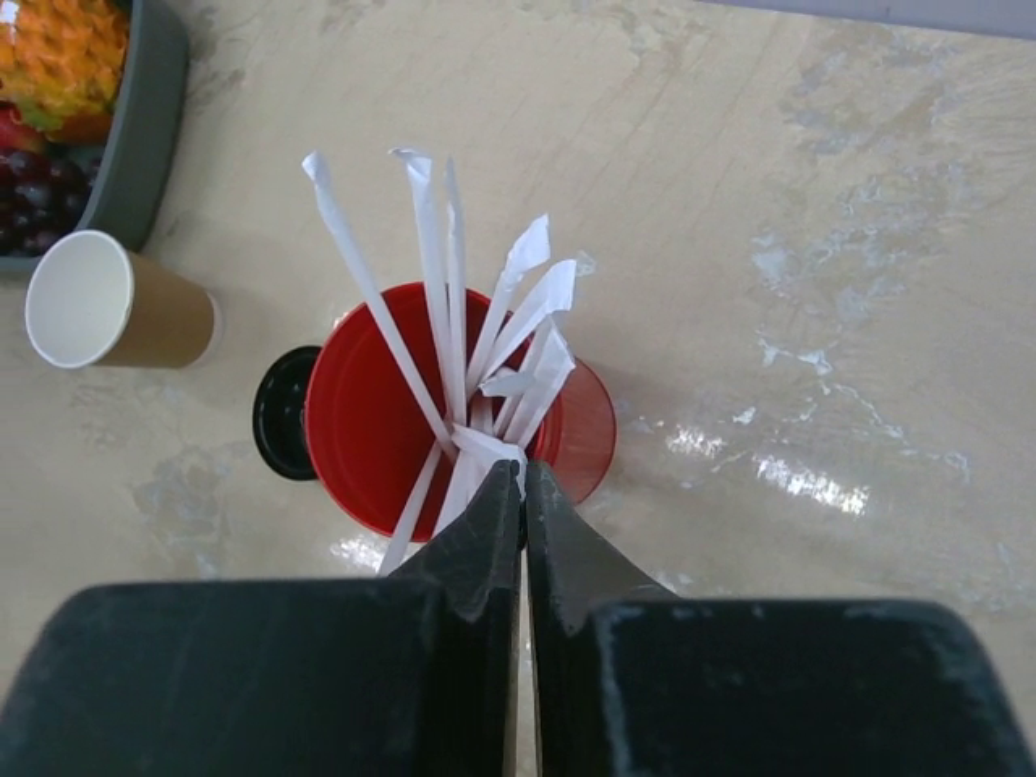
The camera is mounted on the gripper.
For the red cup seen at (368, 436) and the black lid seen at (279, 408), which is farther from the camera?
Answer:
The black lid.
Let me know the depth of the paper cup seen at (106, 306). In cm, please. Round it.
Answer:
40cm.
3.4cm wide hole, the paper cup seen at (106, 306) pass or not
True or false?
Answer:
False.
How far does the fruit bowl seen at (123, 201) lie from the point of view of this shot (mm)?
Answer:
460mm.
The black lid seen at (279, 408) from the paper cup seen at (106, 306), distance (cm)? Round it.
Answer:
12cm.
